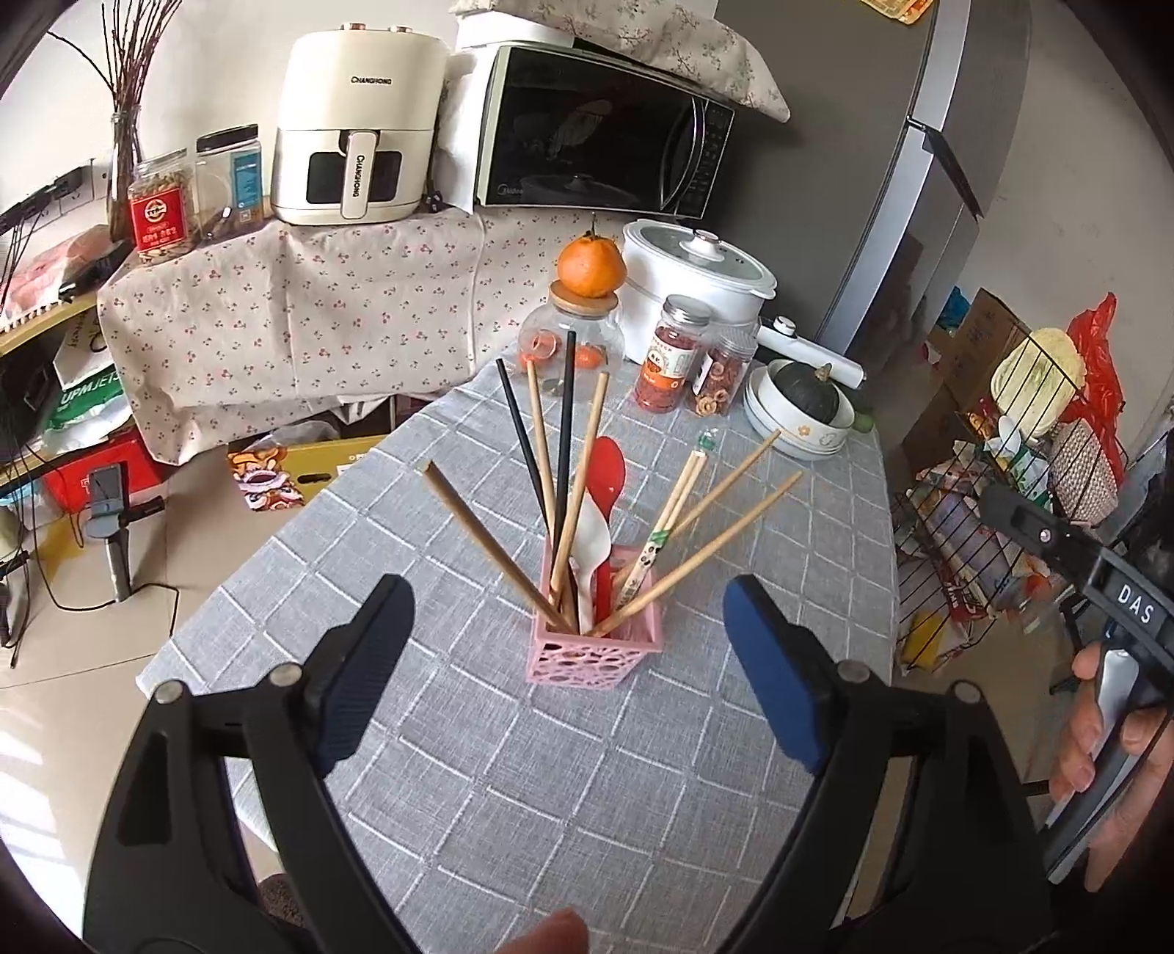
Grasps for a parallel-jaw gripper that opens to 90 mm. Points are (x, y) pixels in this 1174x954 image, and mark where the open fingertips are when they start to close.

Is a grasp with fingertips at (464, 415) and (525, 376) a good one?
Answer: No

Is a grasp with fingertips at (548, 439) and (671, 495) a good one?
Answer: No

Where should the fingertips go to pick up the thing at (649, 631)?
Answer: [[500, 443], [639, 487]]

